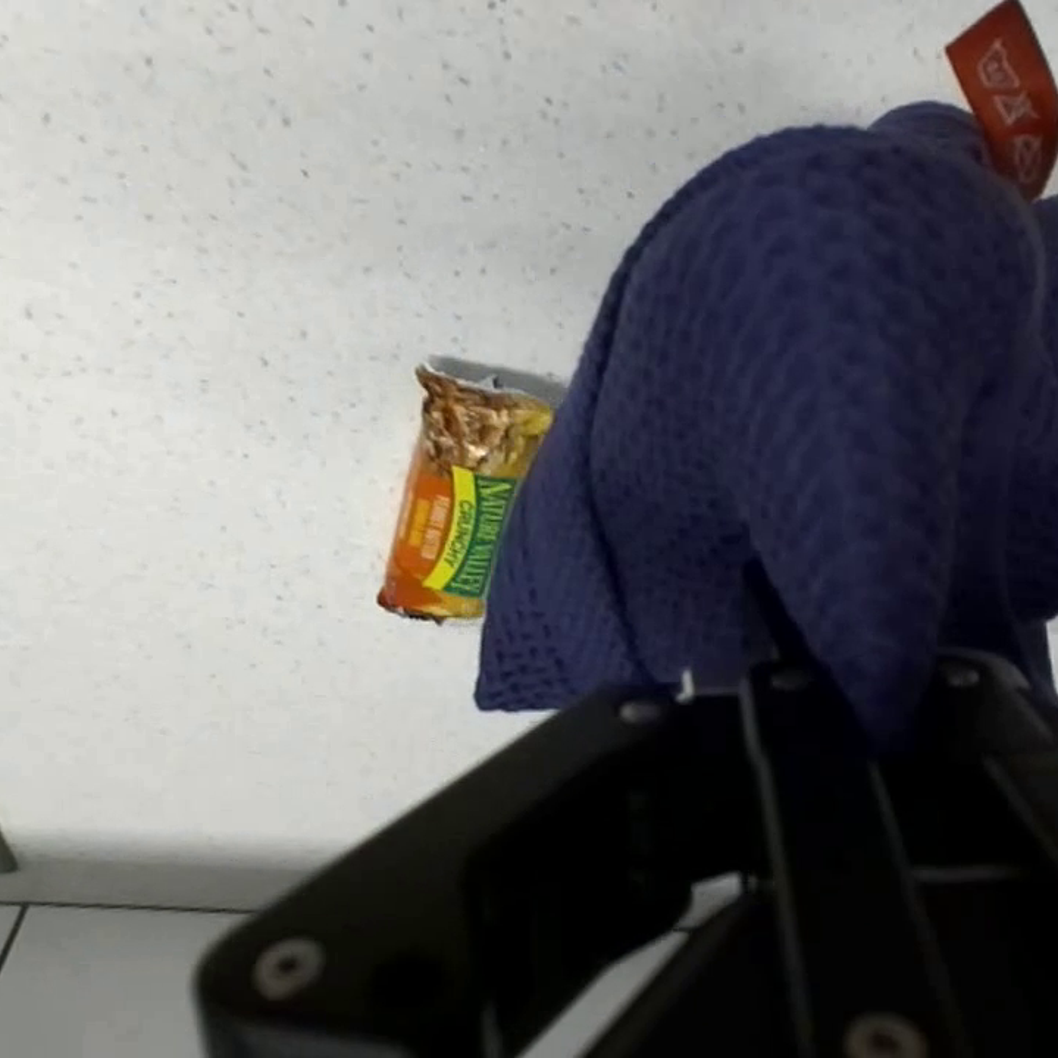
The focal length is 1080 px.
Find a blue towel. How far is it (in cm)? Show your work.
Position in the image: (847, 416)
Edge pixels: (812, 652), (859, 128)
Apparent size = √((859 - 812)² + (652 - 128)²) = 526 px
True size ≈ 6.3 cm
Depth = focal length × true size / apparent size = 1080 × 6.3 / 526 = 12.9 cm
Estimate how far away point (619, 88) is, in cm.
31.8
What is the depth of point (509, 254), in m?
0.352
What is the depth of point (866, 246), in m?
0.123
